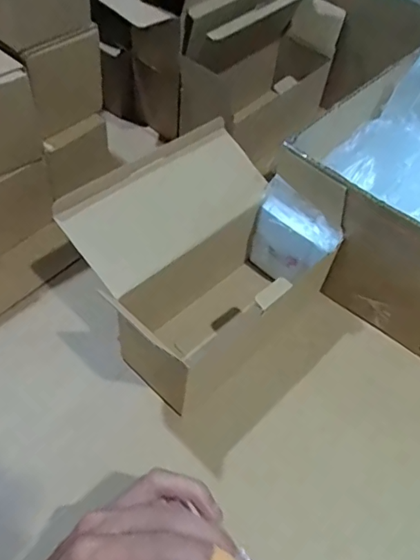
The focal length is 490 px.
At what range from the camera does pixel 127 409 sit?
464 mm

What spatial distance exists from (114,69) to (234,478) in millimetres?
573

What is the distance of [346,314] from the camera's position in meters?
0.55

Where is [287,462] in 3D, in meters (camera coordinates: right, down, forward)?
(0.071, 0.167, 0.443)

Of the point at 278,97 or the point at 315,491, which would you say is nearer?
the point at 315,491

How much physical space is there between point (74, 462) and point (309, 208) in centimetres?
33.1

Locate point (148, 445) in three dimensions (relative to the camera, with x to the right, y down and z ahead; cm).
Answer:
(-5.6, 15.0, 44.1)

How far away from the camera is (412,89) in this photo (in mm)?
564

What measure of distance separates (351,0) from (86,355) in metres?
0.58

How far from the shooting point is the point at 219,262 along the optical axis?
1.745 feet

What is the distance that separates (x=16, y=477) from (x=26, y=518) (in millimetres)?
39

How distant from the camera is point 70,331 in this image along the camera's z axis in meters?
0.51

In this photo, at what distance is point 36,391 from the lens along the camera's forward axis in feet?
1.57

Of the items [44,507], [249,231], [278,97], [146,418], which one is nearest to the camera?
[44,507]

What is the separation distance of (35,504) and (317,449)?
0.834ft

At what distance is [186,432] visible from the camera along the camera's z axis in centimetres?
45.0

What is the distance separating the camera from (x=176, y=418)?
456 mm

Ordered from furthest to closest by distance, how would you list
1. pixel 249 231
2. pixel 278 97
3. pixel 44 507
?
pixel 278 97, pixel 249 231, pixel 44 507

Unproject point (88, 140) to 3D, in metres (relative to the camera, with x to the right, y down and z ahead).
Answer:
(-0.142, -0.162, 0.573)

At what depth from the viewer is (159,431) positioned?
1.472 ft

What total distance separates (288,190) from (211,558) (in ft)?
1.16

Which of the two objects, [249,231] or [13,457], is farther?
[249,231]
